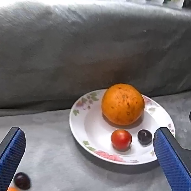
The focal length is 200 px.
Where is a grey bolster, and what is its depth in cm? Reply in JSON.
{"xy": [41, 49], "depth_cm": 29.1}
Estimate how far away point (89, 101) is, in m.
0.363
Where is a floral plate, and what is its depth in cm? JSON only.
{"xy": [89, 120], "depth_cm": 34.0}
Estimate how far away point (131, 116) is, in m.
0.322
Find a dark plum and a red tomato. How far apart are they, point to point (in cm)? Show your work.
Dark plum: pixel (145, 137), depth ≈ 30.7 cm
Red tomato: pixel (121, 139), depth ≈ 28.7 cm
Offset across the image ≈ 4.3 cm
Depth offset = 30.7 - 28.7 = 2.0 cm
Distance = √(offset across the image² + depth offset²) = √(4.3² + 2.0²) = 4.7 cm
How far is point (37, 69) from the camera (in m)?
0.306
